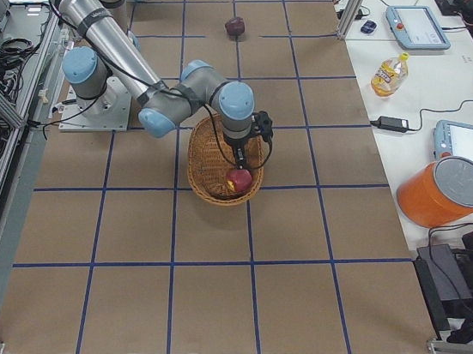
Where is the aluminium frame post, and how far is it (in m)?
(356, 5), 1.255 m
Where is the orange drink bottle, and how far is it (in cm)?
(391, 73), 125.1 cm
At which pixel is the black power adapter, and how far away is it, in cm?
(398, 124), 125.5 cm
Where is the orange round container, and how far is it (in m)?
(445, 191), 0.916 m
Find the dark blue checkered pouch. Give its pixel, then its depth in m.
(368, 27), 1.526 m
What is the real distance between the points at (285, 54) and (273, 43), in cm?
8.5
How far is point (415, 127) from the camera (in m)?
1.262
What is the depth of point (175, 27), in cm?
145.2
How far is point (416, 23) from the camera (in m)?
1.520
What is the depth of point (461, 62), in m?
1.441
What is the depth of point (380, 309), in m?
0.881
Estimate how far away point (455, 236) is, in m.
1.053
